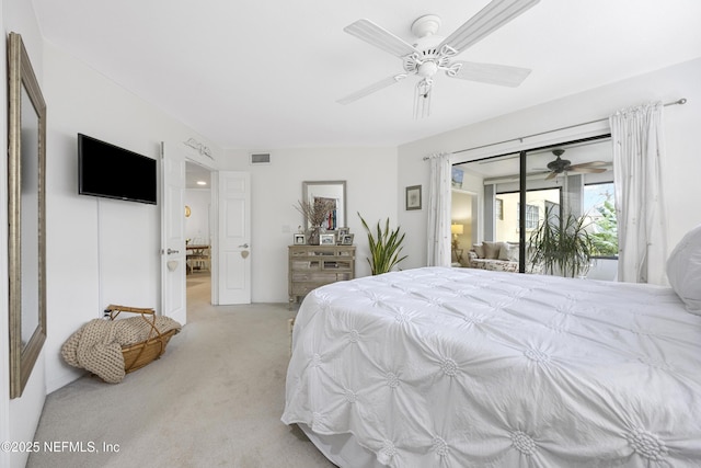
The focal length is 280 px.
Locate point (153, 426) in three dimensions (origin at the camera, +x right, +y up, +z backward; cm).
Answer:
(-114, -112, -161)

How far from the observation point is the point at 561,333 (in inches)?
37.4

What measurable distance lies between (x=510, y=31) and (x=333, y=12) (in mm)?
1144

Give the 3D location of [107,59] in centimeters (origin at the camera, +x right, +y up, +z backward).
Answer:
(-187, 134, -215)

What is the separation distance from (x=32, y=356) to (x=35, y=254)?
1.80 ft

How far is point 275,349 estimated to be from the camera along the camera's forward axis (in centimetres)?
271

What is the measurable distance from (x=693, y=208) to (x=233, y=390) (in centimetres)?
370

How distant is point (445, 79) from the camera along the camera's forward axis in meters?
2.42

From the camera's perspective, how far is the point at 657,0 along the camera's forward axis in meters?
1.57

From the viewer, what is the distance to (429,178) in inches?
154

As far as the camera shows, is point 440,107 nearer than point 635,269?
No

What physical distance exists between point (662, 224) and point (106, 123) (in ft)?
15.2

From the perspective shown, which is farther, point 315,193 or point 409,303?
point 315,193

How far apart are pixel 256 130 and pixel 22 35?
231cm

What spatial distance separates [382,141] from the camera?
13.7ft

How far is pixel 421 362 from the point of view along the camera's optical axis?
101cm

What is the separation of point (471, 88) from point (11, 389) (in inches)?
137

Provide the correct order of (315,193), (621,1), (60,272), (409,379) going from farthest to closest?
(315,193)
(60,272)
(621,1)
(409,379)

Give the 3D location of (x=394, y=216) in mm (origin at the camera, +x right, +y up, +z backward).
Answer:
(695, 275, -4367)

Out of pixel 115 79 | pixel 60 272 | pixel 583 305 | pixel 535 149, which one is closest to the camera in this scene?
pixel 583 305

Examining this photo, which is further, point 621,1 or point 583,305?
point 621,1

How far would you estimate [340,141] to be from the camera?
13.6 ft

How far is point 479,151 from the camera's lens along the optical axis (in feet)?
11.1
